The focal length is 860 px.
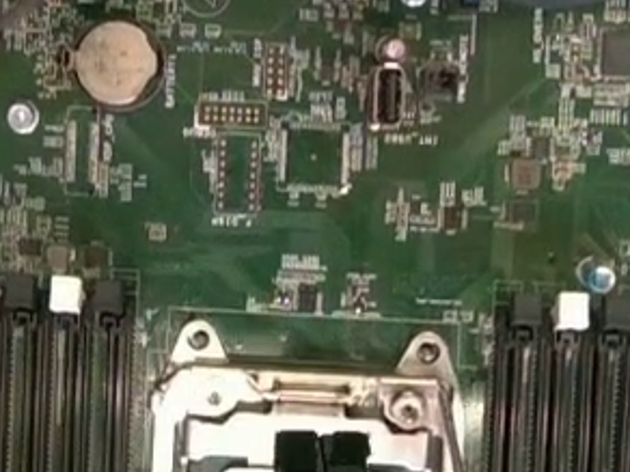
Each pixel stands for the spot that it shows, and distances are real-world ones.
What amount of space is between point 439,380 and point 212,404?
5.5cm

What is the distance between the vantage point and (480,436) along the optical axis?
0.707 feet

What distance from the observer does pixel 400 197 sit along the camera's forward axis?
0.21 metres

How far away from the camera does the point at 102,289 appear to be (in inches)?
7.63

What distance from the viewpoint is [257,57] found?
206 mm

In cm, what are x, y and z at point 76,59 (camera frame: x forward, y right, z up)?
(19.9, -5.7, 4.2)

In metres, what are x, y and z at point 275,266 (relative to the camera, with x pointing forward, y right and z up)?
(0.211, -0.010, -0.007)

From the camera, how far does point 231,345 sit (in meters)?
0.21

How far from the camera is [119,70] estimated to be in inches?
7.85

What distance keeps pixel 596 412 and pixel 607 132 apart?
67mm

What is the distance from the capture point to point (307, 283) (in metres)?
0.21

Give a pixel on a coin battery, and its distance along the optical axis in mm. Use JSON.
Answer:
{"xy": [113, 63], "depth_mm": 199}

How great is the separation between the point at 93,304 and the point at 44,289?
1.6 centimetres

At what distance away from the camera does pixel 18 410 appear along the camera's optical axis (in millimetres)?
213

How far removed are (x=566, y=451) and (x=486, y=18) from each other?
0.11 metres
